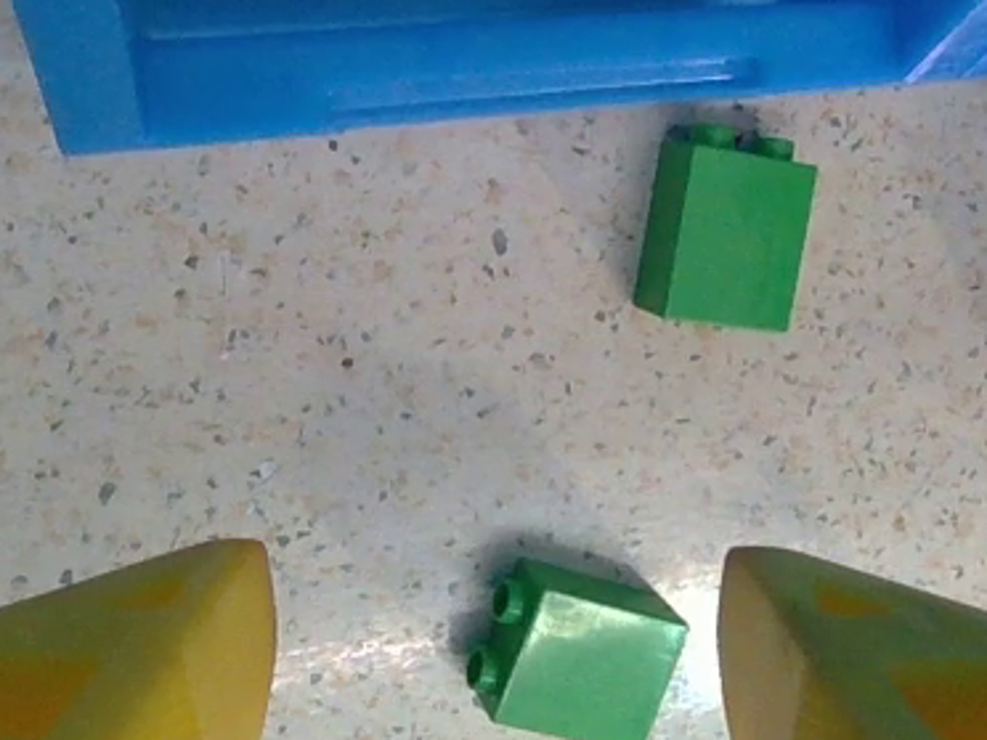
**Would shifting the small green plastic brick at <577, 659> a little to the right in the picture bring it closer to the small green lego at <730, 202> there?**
Yes.

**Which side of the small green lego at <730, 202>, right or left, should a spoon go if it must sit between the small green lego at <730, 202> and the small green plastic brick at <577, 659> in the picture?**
Left.

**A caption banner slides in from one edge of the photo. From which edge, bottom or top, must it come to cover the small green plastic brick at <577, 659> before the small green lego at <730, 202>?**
Bottom.

